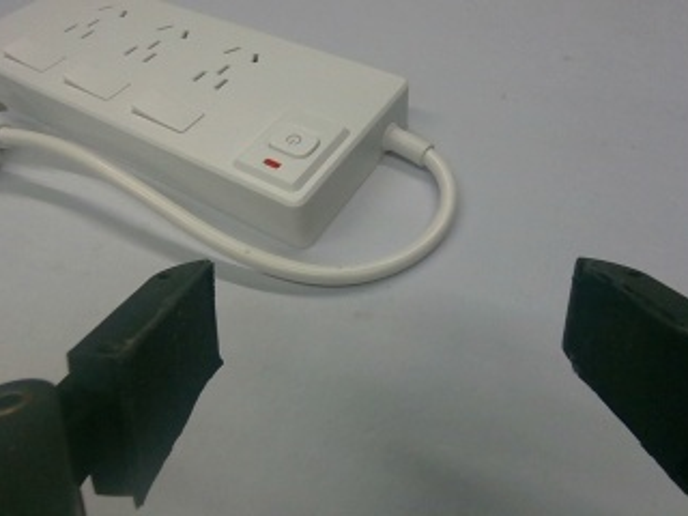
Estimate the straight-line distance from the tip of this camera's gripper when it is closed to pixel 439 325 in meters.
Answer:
0.055

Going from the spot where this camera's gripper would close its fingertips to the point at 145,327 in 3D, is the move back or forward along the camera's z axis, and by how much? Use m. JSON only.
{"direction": "back", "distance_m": 0.042}

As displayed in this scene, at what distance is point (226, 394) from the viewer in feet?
0.485

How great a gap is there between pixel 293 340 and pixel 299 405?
2.2 centimetres

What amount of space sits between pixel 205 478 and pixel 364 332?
66mm

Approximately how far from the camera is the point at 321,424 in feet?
0.464

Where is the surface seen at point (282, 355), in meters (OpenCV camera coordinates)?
(-0.020, 0.033, 0.155)

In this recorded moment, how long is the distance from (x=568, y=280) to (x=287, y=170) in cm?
10.9

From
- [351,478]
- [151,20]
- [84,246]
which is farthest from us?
[151,20]

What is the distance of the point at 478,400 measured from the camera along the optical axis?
5.68 inches

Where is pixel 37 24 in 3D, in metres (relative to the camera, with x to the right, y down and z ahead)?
(-0.158, -0.120, 0.240)

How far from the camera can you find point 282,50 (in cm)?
21.7

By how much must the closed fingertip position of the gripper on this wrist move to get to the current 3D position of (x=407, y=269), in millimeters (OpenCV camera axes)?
(14, -4, 61)

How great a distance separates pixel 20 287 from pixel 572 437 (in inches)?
7.77

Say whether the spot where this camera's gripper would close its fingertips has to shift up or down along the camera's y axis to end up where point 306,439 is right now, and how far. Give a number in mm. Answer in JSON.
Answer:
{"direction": "down", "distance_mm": 46}

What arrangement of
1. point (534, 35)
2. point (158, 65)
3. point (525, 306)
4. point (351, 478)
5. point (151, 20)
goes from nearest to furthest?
point (351, 478) → point (525, 306) → point (158, 65) → point (151, 20) → point (534, 35)

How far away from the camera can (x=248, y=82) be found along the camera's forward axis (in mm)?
203

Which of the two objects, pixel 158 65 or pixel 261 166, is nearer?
pixel 261 166

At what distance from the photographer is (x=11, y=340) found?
161 millimetres

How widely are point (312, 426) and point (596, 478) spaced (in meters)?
0.082

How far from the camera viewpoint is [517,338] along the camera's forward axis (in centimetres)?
15.6

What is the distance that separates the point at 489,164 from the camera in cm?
20.5

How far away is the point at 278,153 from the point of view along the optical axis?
0.174 meters

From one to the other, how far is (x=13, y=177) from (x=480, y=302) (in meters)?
0.209

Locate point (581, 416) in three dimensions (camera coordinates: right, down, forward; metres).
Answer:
(0.072, 0.048, 0.140)

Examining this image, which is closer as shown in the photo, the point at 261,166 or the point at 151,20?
the point at 261,166

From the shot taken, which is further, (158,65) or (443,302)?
(158,65)
